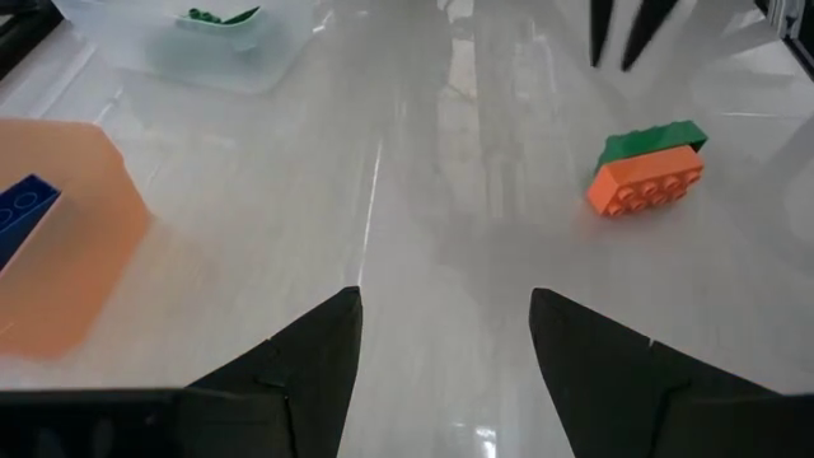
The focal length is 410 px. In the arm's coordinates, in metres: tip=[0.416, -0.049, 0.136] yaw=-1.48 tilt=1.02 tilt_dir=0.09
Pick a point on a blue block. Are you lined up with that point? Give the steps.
Blue block: at (29, 197)
Going straight down, the gripper lands at: (429, 424)
Error right in the picture ~ -0.255 m
Error up in the picture ~ 0.127 m
Picture right, in the arm's axes = (cos(yaw), sin(yaw)) = (cos(-1.48), sin(-1.48)) = (0.091, -0.996)
Picture up, in the arm's axes = (-sin(yaw), cos(yaw)) = (0.996, 0.091)
Move = error right * picture right + error up * picture up = -0.255 * (0.091, -0.996) + 0.127 * (0.996, 0.091) = (0.103, 0.266) m
Goal = tip + move = (0.416, -0.049) + (0.103, 0.266) = (0.519, 0.217) m
Length of the move = sqrt(0.103**2 + 0.266**2) = 0.285 m
Lined up (within 0.02 m)? 0.285 >= 0.02, so no
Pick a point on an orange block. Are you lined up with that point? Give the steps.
Orange block: at (642, 182)
Going straight down, the gripper lands at: (429, 424)
Error right in the picture ~ 0.134 m
Error up in the picture ~ 0.131 m
Picture right, in the arm's axes = (cos(yaw), sin(yaw)) = (cos(-1.48), sin(-1.48)) = (0.091, -0.996)
Picture up, in the arm's axes = (-sin(yaw), cos(yaw)) = (0.996, 0.091)
Move = error right * picture right + error up * picture up = 0.134 * (0.091, -0.996) + 0.131 * (0.996, 0.091) = (0.143, -0.122) m
Goal = tip + move = (0.416, -0.049) + (0.143, -0.122) = (0.559, -0.171) m
Length of the move = sqrt(0.143**2 + (-0.122)**2) = 0.188 m
Lined up (within 0.02 m)? 0.188 >= 0.02, so no
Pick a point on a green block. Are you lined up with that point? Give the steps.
Green block: at (679, 134)
Going straight down, the gripper lands at: (429, 424)
Error right in the picture ~ 0.170 m
Error up in the picture ~ 0.170 m
Picture right, in the arm's axes = (cos(yaw), sin(yaw)) = (cos(-1.48), sin(-1.48)) = (0.091, -0.996)
Picture up, in the arm's axes = (-sin(yaw), cos(yaw)) = (0.996, 0.091)
Move = error right * picture right + error up * picture up = 0.170 * (0.091, -0.996) + 0.170 * (0.996, 0.091) = (0.185, -0.154) m
Goal = tip + move = (0.416, -0.049) + (0.185, -0.154) = (0.601, -0.203) m
Length of the move = sqrt(0.185**2 + (-0.154)**2) = 0.241 m
Lined up (within 0.02 m)? 0.241 >= 0.02, so no
